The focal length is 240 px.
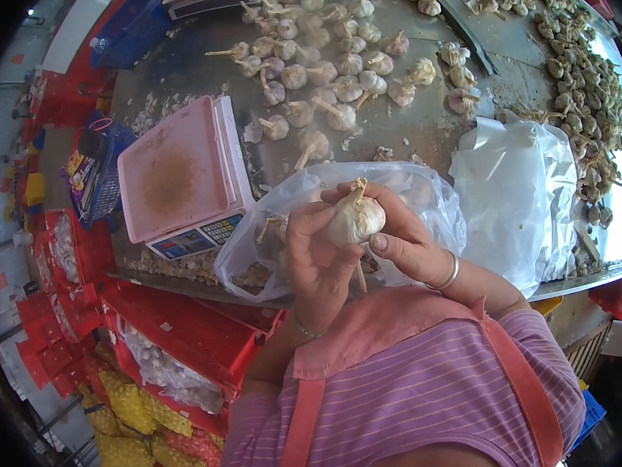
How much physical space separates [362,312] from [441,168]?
0.334 meters

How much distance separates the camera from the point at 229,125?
421 millimetres

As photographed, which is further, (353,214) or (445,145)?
(445,145)

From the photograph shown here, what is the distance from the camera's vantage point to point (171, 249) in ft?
1.748

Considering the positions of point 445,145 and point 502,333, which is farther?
point 445,145

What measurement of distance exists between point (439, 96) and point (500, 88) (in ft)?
0.596

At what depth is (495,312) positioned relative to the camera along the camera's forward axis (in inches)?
9.24

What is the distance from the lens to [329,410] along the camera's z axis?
176mm

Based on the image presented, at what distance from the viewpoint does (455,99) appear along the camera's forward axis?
1.163ft

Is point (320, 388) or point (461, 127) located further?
point (461, 127)

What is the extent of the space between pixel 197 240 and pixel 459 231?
1.787 feet

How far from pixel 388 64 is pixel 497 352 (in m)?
0.501

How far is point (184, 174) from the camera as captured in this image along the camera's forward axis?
1.348ft

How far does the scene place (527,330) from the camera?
0.171 metres

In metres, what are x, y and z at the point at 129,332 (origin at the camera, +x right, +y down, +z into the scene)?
(-0.697, 0.374, 0.653)

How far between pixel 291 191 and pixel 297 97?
0.253 m

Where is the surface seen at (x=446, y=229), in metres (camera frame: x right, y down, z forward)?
(0.223, -0.006, 0.350)

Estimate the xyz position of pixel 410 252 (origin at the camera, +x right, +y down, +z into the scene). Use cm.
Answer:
(8.7, 1.7, 19.8)

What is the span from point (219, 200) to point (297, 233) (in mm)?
249

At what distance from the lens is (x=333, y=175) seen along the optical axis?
0.372 meters

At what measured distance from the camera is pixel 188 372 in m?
0.536
